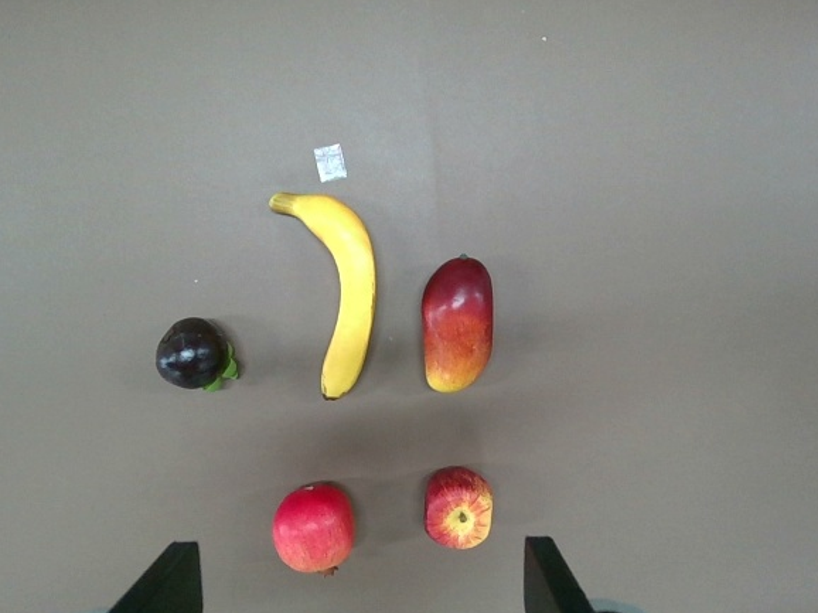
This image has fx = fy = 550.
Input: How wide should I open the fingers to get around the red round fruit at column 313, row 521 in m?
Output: I'd say 0.074 meters.
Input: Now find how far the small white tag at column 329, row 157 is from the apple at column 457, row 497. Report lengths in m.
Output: Just about 0.325 meters.
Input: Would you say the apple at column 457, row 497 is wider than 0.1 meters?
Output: no
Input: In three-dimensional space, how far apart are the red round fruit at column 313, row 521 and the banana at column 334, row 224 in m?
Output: 0.263 meters
